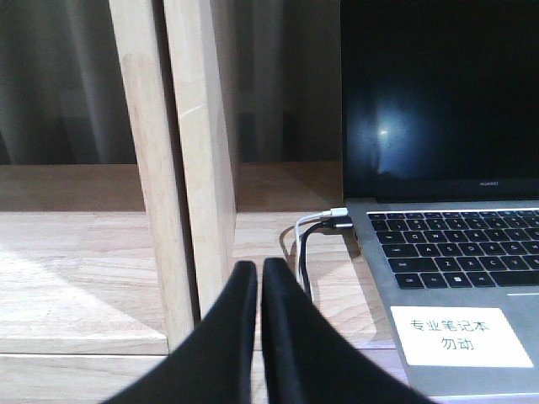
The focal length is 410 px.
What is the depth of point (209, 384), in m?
0.062
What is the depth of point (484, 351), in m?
0.274
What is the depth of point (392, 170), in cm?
44.3
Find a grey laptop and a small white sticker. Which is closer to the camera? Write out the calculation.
Grey laptop: pixel (440, 73), depth ≈ 42.7 cm
Small white sticker: pixel (439, 336), depth ≈ 28.5 cm
Comparison: 28.5 < 42.7
Closer to the camera: small white sticker
